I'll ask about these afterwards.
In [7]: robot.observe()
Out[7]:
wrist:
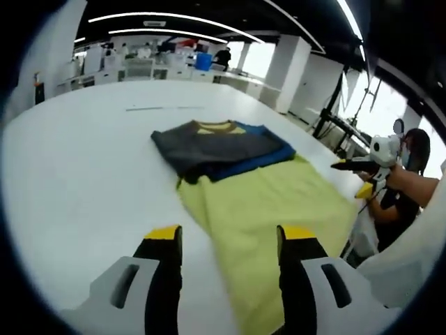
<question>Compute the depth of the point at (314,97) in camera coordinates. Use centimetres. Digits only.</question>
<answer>372.2</answer>
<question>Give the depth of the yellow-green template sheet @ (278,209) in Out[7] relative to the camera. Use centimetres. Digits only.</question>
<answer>21.3</answer>
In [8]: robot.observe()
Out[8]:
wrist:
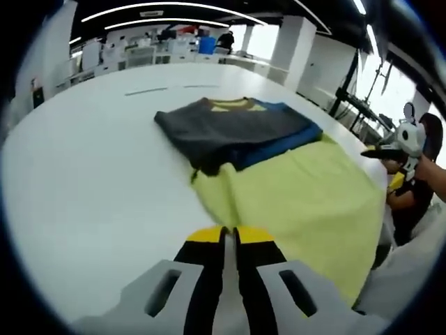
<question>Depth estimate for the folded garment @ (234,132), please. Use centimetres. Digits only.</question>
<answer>22.4</answer>
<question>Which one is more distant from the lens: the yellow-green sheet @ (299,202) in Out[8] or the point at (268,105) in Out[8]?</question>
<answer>point at (268,105) in Out[8]</answer>
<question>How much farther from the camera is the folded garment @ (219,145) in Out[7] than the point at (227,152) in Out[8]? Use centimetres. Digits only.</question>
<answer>13.4</answer>
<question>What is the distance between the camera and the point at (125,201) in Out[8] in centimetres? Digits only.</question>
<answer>12.0</answer>
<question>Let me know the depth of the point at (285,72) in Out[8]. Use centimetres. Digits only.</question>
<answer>316.4</answer>
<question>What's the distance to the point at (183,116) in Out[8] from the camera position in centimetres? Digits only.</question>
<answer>24.0</answer>
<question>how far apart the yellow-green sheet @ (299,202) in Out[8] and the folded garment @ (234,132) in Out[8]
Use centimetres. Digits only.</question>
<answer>13.8</answer>
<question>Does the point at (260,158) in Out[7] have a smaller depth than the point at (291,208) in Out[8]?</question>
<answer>No</answer>
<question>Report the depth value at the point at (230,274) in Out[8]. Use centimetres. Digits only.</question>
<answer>9.3</answer>
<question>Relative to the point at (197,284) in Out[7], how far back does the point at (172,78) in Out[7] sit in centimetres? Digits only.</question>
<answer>175.6</answer>
